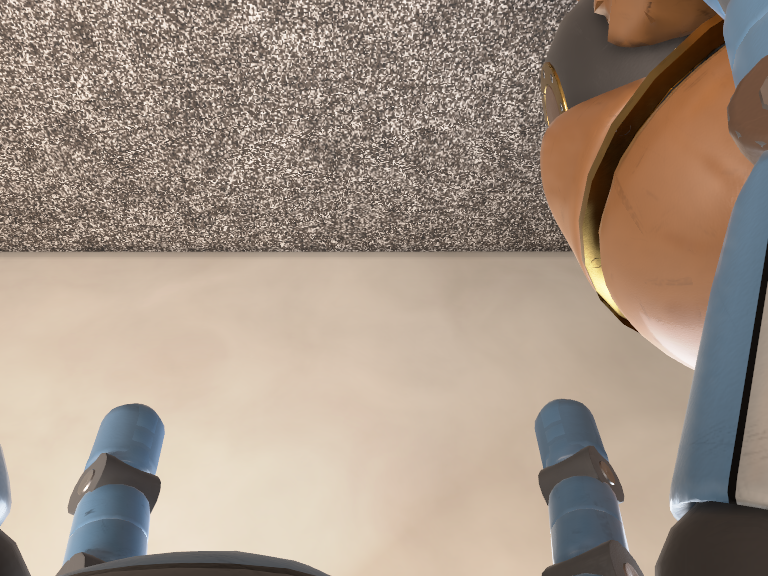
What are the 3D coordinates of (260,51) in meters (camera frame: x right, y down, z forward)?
(-0.324, -0.620, 1.573)

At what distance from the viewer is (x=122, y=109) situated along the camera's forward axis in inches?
65.09

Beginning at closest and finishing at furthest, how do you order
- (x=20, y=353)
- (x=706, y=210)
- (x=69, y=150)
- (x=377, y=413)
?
(x=706, y=210) → (x=377, y=413) → (x=20, y=353) → (x=69, y=150)

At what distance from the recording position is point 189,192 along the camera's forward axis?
5.975ft

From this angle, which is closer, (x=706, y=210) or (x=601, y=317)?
(x=706, y=210)

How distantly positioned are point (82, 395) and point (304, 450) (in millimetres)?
578

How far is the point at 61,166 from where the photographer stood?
175.0cm

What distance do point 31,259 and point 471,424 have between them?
1.462 meters

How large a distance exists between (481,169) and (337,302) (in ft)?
1.941

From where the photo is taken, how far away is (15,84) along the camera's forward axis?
1.599 m

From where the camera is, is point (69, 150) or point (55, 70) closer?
point (55, 70)

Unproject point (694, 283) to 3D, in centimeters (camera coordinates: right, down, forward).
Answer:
(9.3, -0.1, 18.0)

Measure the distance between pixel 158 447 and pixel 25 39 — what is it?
171.0 centimetres

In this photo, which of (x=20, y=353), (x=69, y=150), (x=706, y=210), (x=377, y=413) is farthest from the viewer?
(x=69, y=150)

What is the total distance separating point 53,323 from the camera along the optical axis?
166.8 cm

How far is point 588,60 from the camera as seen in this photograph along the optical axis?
264 mm

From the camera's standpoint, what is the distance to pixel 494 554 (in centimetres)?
118.3

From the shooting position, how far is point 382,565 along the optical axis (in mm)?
1159

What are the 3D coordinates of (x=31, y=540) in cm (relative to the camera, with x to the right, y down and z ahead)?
(-69.2, 49.6, 117.8)

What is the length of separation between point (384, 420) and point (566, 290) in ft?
2.513

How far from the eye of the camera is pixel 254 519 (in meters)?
1.226

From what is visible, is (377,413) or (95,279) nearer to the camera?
(377,413)

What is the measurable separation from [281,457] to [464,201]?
0.972 meters
